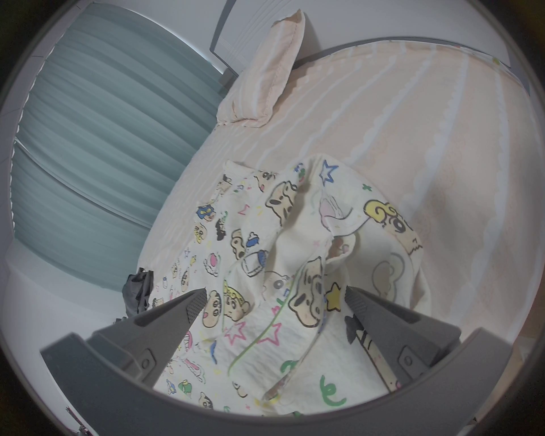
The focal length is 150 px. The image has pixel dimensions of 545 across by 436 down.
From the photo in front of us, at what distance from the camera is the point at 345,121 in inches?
6.86

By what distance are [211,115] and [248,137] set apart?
1.264m

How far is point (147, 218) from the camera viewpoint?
1324 mm

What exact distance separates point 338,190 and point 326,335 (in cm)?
10.6

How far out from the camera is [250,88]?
340 mm

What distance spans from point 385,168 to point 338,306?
0.431 ft

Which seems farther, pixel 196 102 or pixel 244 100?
pixel 196 102

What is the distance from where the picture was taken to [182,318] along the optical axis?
0.199 ft

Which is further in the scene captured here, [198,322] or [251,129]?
[251,129]

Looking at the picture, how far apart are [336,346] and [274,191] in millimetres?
146

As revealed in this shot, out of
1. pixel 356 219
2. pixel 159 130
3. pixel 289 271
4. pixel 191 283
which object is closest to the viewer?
pixel 356 219

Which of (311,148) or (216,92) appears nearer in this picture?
(311,148)

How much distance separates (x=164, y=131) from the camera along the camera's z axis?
103.1 cm

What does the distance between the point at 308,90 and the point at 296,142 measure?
21.4cm

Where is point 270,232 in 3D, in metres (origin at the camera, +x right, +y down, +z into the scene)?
(-0.002, 0.014, 0.151)

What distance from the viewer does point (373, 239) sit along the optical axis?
0.081 metres

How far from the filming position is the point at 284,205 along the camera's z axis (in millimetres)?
146

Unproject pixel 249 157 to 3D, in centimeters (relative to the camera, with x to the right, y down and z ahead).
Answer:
(-4.9, -13.2, 29.9)

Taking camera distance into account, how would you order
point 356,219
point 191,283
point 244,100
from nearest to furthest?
point 356,219 < point 191,283 < point 244,100

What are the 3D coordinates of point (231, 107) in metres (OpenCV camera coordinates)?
(-0.155, -0.424, 0.465)

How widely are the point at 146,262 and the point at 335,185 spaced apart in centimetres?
110.4

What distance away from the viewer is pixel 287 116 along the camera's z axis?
287mm

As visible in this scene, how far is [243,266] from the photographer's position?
0.147 metres
